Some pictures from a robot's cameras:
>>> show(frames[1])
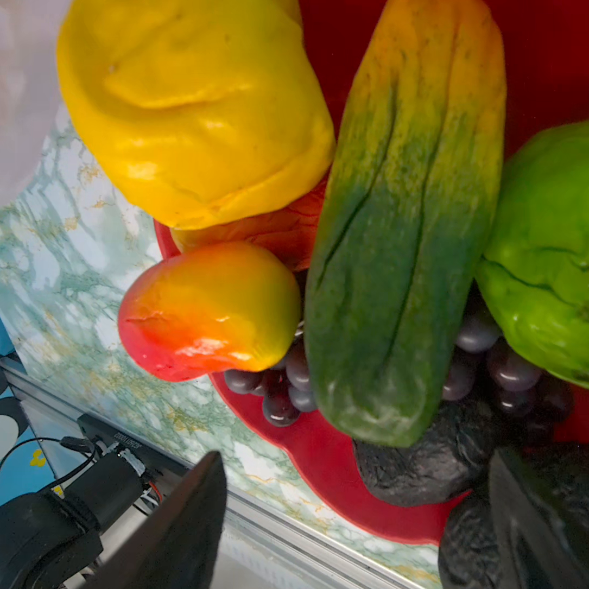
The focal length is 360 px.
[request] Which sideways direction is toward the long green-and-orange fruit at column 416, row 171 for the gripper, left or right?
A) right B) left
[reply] A) right
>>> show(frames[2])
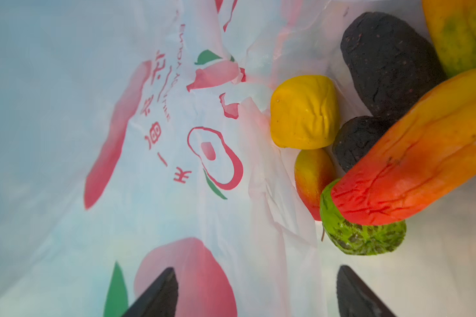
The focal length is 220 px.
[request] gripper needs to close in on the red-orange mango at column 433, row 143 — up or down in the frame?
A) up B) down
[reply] A) up
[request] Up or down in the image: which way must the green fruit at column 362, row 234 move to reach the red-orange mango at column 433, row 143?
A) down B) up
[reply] B) up
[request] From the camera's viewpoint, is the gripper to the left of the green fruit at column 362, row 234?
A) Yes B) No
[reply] A) Yes
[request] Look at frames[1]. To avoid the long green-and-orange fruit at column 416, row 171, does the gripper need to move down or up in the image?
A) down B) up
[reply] A) down
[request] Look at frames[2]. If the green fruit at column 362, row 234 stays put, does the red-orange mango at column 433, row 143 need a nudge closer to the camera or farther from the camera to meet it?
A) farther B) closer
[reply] A) farther
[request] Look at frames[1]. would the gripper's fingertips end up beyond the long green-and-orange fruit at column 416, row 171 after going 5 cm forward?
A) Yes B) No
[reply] A) Yes
